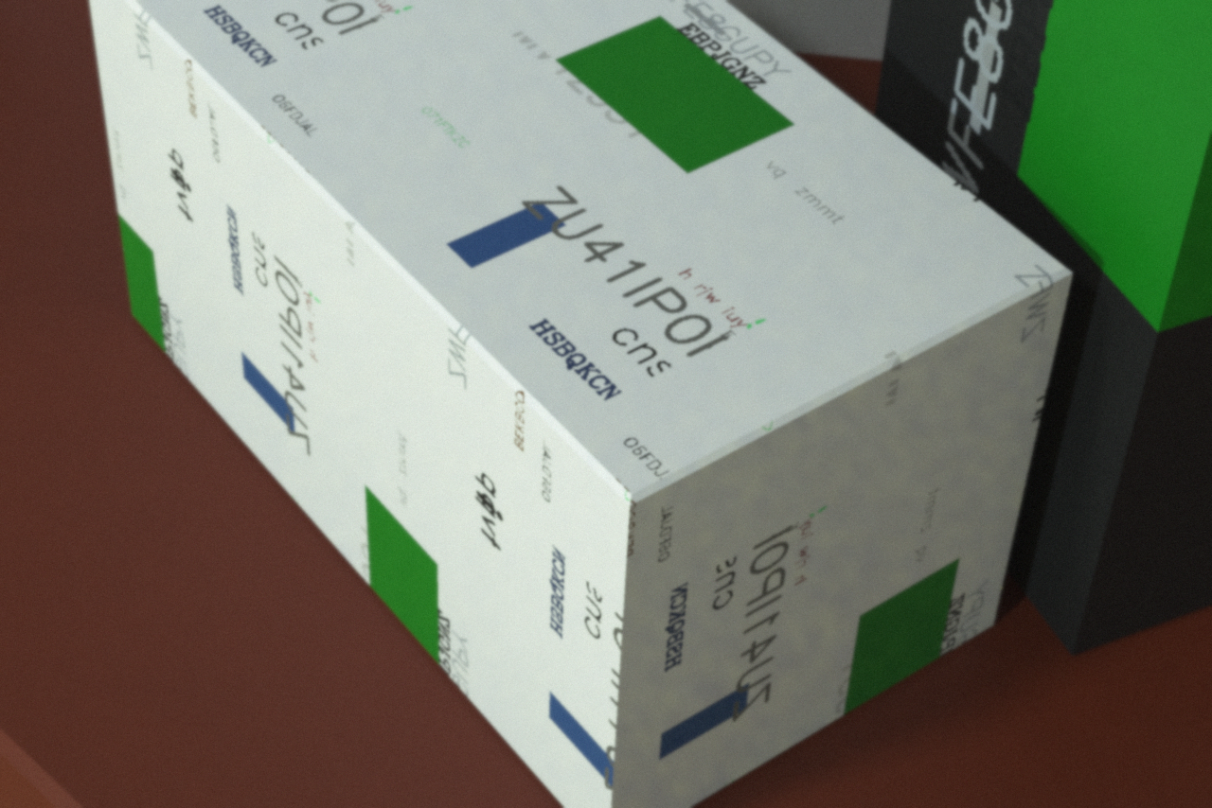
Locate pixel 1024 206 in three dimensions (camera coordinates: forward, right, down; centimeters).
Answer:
(35.4, 6.0, -2.8)

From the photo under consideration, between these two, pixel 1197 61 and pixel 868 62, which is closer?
pixel 1197 61

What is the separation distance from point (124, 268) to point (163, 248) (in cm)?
3.9

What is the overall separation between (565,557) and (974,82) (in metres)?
0.10

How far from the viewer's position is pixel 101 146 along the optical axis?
459 mm

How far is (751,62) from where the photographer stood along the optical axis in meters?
0.36

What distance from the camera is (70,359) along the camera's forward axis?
1.373 feet

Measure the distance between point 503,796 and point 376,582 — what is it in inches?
1.69

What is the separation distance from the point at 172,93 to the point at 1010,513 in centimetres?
13.9

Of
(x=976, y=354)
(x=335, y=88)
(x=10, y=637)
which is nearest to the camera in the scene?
(x=976, y=354)

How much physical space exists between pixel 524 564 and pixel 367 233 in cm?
4.9

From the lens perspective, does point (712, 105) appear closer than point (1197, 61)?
No

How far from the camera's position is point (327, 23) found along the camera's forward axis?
0.36 metres

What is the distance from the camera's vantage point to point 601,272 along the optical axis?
1.072 ft

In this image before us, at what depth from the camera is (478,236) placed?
33.1 cm

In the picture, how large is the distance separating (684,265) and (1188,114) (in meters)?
0.07

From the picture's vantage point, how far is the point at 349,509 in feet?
1.24

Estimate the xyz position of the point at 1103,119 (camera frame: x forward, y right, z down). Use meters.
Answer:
(0.328, 0.066, -0.038)

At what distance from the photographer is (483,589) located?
0.35 meters

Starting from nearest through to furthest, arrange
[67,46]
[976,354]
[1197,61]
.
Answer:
[1197,61] → [976,354] → [67,46]

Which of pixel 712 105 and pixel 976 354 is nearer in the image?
pixel 976 354

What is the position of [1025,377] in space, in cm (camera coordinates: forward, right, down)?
(34.1, 5.8, -0.4)

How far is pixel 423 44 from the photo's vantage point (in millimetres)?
361
